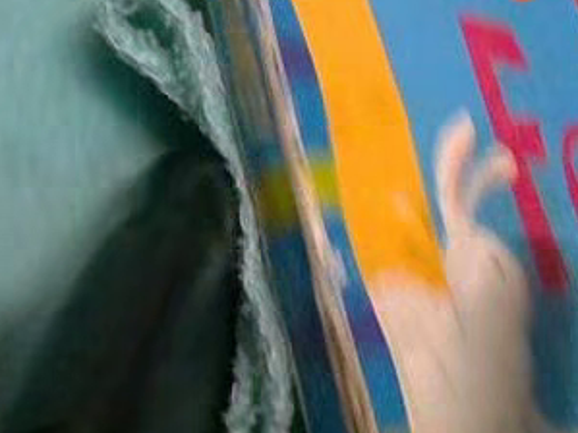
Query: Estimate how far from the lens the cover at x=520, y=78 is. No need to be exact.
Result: About 5 inches.
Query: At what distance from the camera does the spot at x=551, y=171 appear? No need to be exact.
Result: About 5 inches.
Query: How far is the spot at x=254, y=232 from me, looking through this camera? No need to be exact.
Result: About 4 inches.
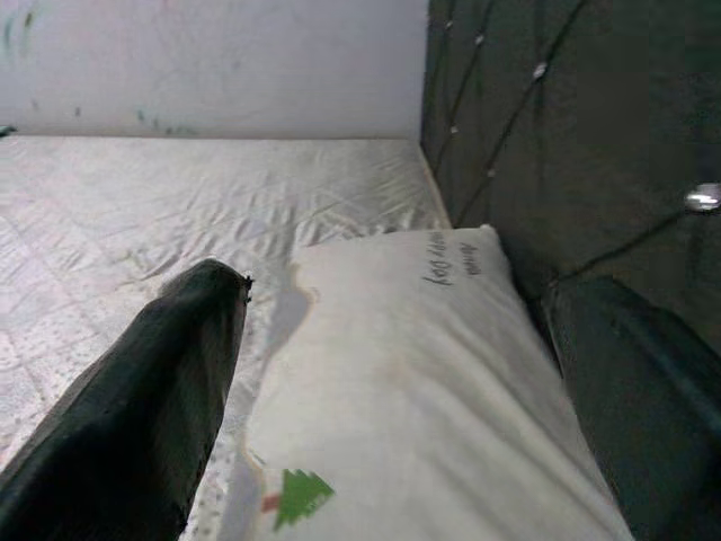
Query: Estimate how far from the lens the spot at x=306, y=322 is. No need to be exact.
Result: About 19 inches.
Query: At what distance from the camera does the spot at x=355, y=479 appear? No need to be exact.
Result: About 13 inches.
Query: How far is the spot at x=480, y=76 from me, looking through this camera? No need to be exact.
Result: About 30 inches.
